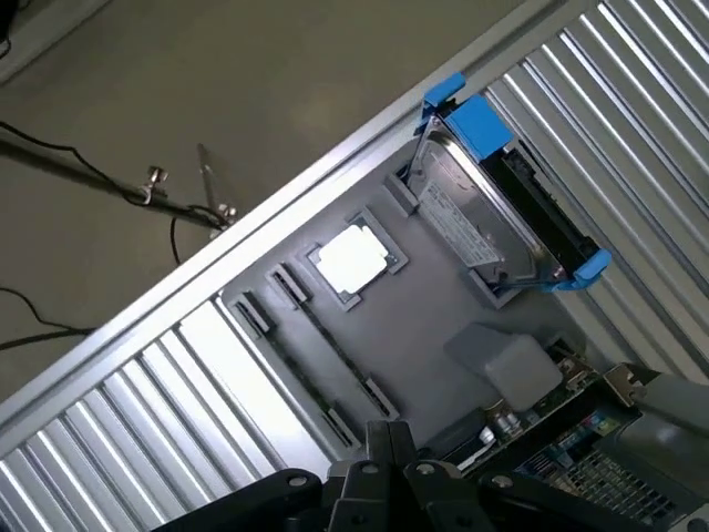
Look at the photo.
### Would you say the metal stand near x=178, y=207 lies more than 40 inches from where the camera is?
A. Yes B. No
B.

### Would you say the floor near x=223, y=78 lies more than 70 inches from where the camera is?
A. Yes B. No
B.

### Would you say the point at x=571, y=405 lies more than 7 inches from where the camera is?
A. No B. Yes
B.

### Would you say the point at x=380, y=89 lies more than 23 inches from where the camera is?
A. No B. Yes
B.

